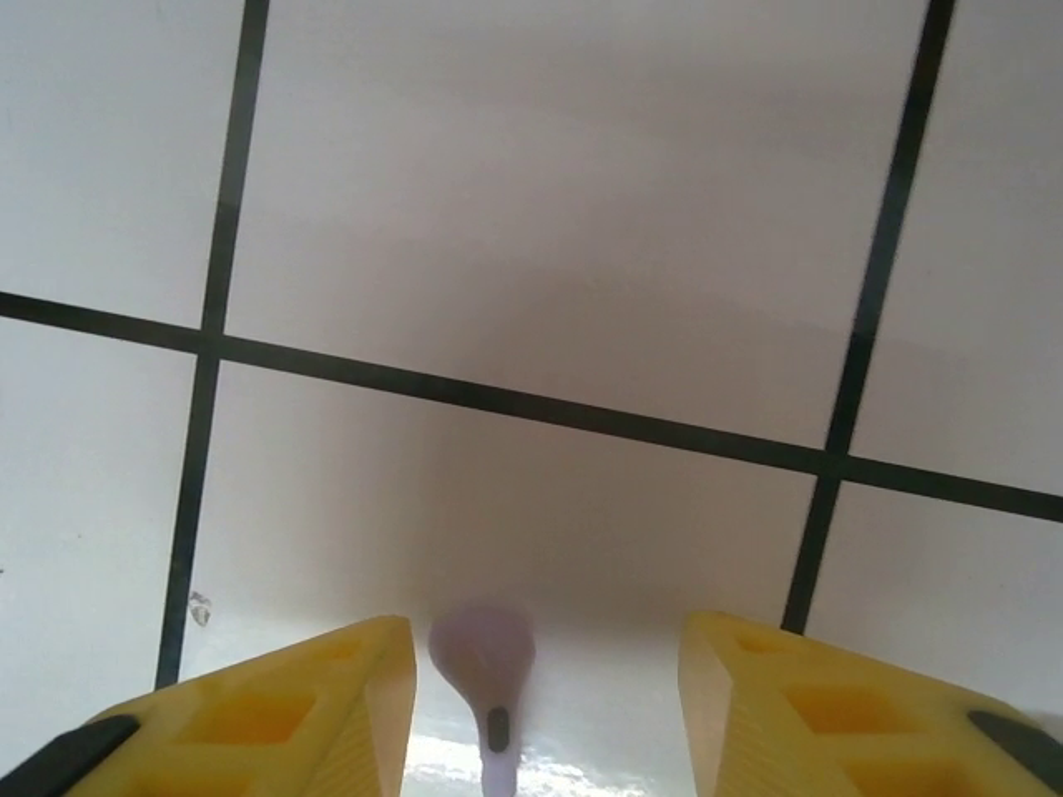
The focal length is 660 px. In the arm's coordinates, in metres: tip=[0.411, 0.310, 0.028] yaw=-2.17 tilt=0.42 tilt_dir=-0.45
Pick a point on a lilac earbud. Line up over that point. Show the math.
Lilac earbud: pixel (487, 655)
Where the gripper would land: (550, 615)
Error right in the picture ~ -0.010 m
Error up in the picture ~ -0.006 m
Picture right, in the arm's axes = (cos(yaw), sin(yaw)) = (cos(-2.17), sin(-2.17)) = (-0.564, -0.826)
Picture up, in the arm's axes = (-sin(yaw), cos(yaw)) = (0.826, -0.564)
Move = error right * picture right + error up * picture up = -0.010 * (-0.564, -0.826) + (-0.006) * (0.826, -0.564) = (0.001, 0.012) m
Goal = tip + move = (0.411, 0.310) + (0.001, 0.012) = (0.412, 0.322) m
Distance to move = sqrt(0.001**2 + 0.012**2) = 0.012 m
Lined up already (within 0.02 m)? 0.012 < 0.02, so yes
